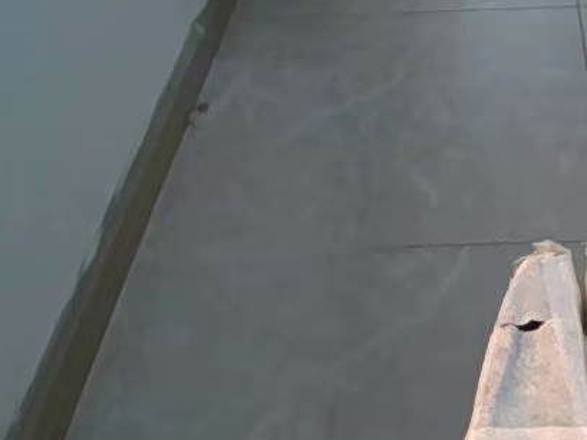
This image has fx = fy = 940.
Can you tell how far point 426,230 is from the camera? I need it in inches. No need to be exact. Roughly 47in from the viewpoint.
Tell me the distance from the camera to point 439,174. I need it in inches. No need to be exact. Depth: 50in.
Distance of point 260,39 from the lens? I need it in inches. No need to be exact. 65in from the camera.
Out of point 29,78 and point 280,247, which one is the farther away? Point 280,247 is farther.
Point 204,314 is how far from the camera? I need it in inches. No need to be exact. Roughly 45in from the viewpoint.
How far from the camera would you say point 60,260 is? I need it in inches. No need to be exact. About 42in.
